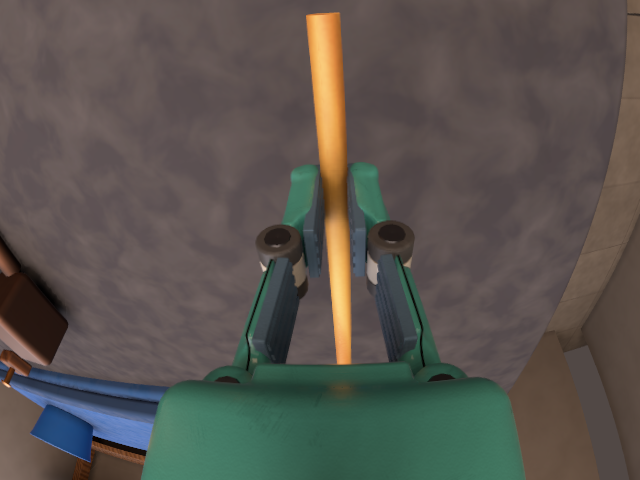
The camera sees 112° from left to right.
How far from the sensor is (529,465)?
4.421 feet

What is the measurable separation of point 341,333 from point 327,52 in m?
0.17

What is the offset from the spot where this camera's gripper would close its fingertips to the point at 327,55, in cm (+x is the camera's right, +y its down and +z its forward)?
(-0.4, -4.7, -3.8)

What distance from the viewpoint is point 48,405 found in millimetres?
968

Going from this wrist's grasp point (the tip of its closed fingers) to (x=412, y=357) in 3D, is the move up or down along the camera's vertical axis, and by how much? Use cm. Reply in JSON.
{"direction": "down", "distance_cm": 4.4}

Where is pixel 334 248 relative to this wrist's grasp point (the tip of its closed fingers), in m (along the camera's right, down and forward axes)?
(0.000, 0.018, 0.022)

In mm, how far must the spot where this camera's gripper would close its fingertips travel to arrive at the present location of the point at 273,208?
146

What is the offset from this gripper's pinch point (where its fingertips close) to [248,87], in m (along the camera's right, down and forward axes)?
(-0.055, -0.090, 0.068)

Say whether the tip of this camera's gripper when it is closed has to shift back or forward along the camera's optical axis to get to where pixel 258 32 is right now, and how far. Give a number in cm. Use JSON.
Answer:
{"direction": "forward", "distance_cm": 4.2}

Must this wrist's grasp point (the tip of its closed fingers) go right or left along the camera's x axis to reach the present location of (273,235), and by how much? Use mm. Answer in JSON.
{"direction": "left", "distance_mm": 21}

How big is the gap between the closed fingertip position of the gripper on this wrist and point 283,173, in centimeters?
12.6

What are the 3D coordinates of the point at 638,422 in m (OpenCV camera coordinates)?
(1.948, 1.116, 1.089)

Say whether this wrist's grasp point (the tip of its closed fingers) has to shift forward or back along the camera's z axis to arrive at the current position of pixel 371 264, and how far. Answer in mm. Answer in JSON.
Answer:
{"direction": "back", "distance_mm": 30}

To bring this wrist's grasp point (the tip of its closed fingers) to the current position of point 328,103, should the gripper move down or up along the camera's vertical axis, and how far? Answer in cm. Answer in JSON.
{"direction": "up", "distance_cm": 3.4}

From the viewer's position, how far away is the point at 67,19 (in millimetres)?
154

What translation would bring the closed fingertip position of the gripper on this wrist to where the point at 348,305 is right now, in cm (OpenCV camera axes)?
(1.0, 5.3, 5.6)

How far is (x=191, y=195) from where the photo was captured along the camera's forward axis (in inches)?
10.49

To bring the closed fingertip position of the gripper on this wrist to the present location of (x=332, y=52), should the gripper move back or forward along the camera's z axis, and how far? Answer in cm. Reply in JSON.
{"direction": "back", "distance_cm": 3.9}
